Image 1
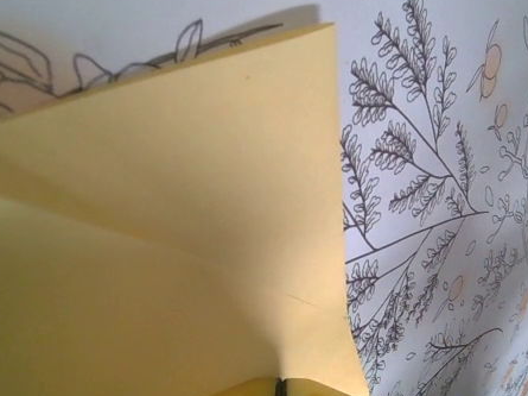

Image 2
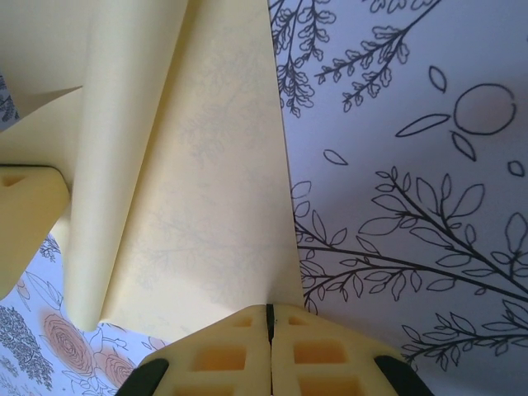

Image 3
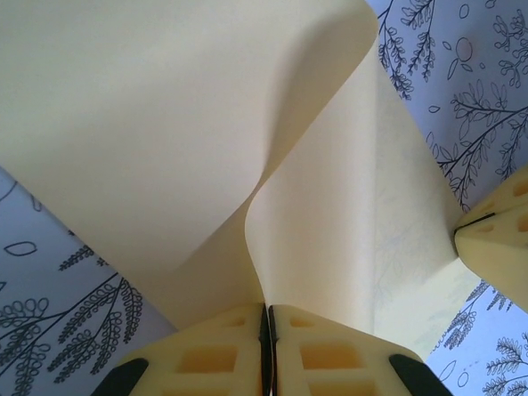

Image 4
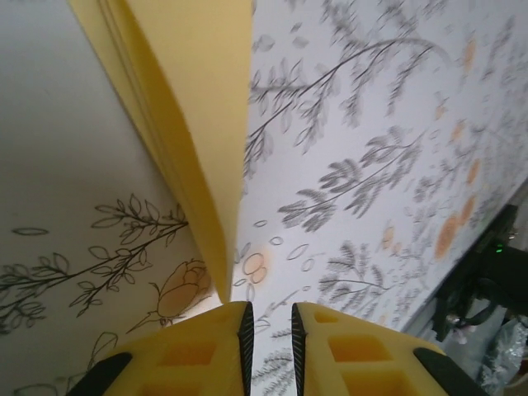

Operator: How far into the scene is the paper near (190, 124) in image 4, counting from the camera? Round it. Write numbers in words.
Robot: Seven centimetres.
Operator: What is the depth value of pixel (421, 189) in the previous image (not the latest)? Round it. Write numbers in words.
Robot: Twelve centimetres.
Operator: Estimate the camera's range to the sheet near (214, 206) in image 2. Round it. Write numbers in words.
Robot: Nine centimetres.
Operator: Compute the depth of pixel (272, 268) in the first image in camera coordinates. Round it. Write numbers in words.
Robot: Eight centimetres.
